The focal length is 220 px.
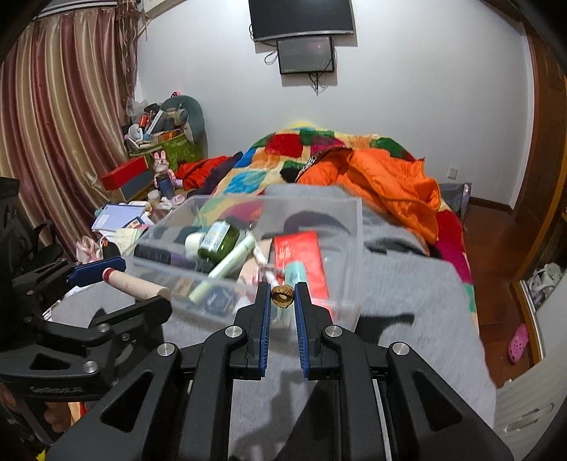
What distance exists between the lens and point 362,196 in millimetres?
453

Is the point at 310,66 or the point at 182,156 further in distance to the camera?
the point at 182,156

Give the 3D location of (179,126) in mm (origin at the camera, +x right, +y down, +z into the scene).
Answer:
(-874, -962, 1627)

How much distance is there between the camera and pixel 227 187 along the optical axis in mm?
737

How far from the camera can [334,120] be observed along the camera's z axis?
148.5cm

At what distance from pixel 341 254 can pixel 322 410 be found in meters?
0.194

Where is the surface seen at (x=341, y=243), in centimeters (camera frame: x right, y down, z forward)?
(8.4, 1.0, 28.7)

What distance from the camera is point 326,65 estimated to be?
1.157m

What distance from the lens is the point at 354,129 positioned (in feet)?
4.877

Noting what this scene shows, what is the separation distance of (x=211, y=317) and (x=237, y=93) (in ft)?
6.004

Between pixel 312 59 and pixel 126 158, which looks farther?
pixel 126 158

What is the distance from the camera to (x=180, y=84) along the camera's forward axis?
1.520 meters

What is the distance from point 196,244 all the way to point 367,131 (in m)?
1.641

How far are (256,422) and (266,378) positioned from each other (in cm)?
4.3

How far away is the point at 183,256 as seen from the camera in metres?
0.270

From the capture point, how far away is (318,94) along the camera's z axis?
54.44 inches

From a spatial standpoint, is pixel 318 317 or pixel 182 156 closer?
pixel 318 317
